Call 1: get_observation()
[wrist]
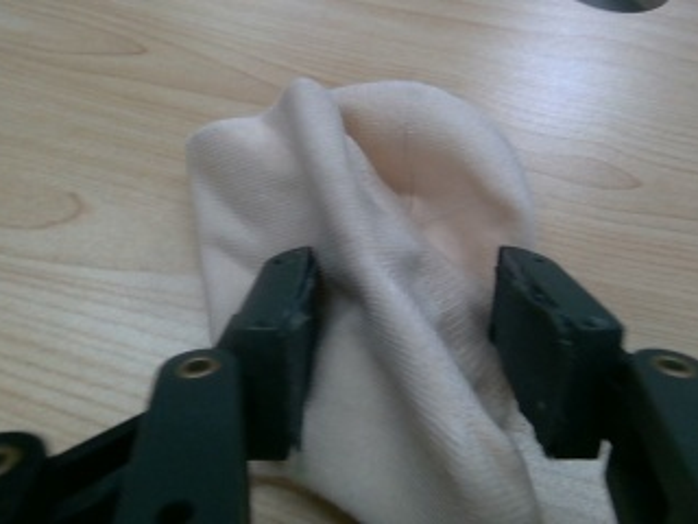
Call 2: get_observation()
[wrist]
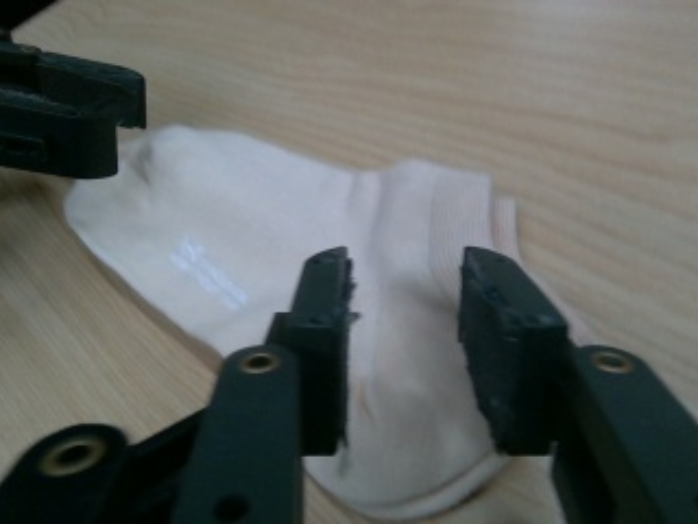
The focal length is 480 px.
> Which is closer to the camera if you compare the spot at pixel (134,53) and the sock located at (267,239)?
the sock located at (267,239)
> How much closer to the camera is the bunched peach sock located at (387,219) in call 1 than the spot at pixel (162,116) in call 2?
14.6 centimeters
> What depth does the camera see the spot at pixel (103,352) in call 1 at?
around 11.3 centimeters
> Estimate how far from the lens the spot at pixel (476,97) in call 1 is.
around 15.2 centimeters
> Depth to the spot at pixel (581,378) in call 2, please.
around 6.4 centimeters
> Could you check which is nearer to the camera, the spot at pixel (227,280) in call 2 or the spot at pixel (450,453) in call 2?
the spot at pixel (450,453) in call 2
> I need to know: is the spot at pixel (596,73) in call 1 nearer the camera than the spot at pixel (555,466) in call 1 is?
no
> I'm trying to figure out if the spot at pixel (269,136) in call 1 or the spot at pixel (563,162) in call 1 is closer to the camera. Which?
the spot at pixel (269,136) in call 1
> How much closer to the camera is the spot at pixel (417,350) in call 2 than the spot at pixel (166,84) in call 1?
5.3 centimeters
